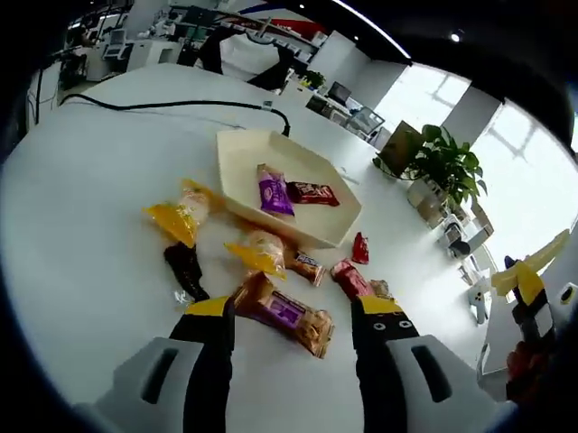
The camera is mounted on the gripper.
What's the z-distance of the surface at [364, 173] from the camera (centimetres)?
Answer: 51.4
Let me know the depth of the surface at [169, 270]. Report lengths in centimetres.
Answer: 11.3
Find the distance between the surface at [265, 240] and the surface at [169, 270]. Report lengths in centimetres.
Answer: 8.1
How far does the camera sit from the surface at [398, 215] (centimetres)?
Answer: 44.2
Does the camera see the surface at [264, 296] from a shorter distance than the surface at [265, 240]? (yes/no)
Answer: Yes.
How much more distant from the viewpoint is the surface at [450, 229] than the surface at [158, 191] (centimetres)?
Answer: 35.4
